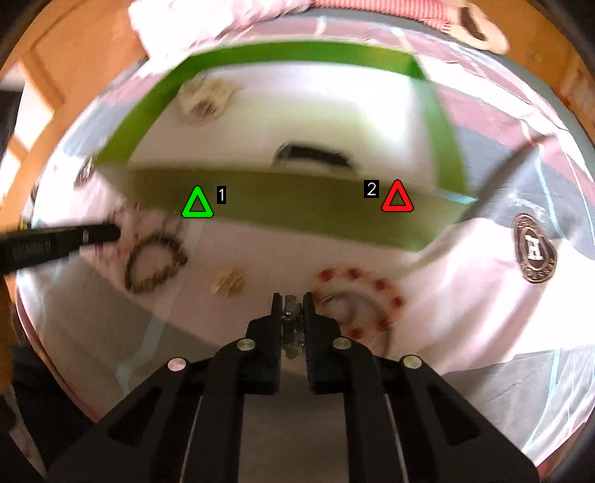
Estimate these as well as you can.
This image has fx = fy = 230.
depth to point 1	15.4 centimetres
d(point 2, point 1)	13.2 centimetres
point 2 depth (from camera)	10.2 centimetres
